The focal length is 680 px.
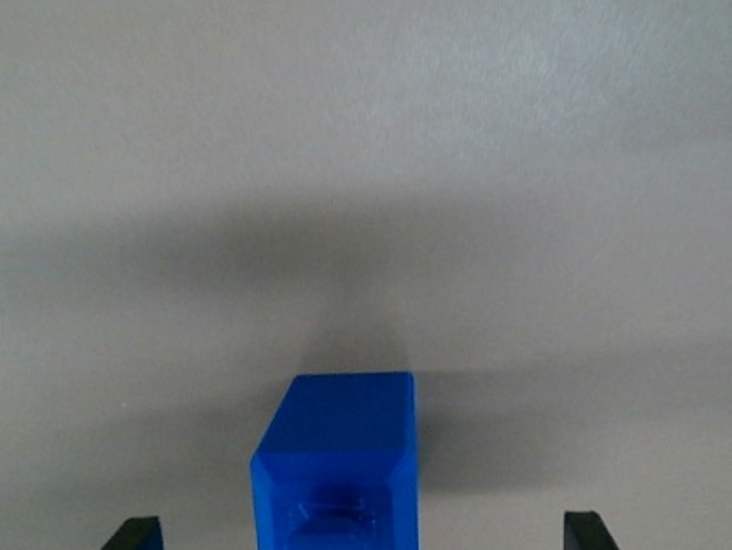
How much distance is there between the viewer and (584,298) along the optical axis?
24.0cm

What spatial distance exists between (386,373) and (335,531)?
0.080 meters

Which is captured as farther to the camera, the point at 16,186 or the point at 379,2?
the point at 16,186

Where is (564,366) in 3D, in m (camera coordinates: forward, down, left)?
(0.245, 0.034, -0.074)

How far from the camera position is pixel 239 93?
0.775ft

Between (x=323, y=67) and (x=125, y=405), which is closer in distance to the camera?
(x=323, y=67)

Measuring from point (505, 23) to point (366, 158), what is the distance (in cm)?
6.5

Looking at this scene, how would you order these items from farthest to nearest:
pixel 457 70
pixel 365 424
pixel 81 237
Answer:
1. pixel 81 237
2. pixel 457 70
3. pixel 365 424

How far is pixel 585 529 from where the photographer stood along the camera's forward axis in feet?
0.402

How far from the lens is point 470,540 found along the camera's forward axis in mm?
260

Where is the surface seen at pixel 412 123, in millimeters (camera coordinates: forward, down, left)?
(233, -52, -16)

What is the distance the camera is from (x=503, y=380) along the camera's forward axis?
0.814ft

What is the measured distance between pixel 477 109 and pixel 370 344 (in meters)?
0.092

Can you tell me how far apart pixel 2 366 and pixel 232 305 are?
0.299ft

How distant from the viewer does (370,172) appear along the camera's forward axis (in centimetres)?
23.8

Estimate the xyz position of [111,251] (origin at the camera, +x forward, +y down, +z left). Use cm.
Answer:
(25.0, -0.9, 9.2)

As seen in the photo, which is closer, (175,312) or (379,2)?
(379,2)

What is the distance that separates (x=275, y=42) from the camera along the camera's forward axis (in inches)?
9.13

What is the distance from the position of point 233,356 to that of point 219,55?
0.107 metres

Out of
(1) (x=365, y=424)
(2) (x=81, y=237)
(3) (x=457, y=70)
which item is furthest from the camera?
(2) (x=81, y=237)

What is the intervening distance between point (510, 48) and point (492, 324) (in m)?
0.097

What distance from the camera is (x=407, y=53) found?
9.03 inches

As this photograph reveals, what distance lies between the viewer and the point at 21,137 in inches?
9.63
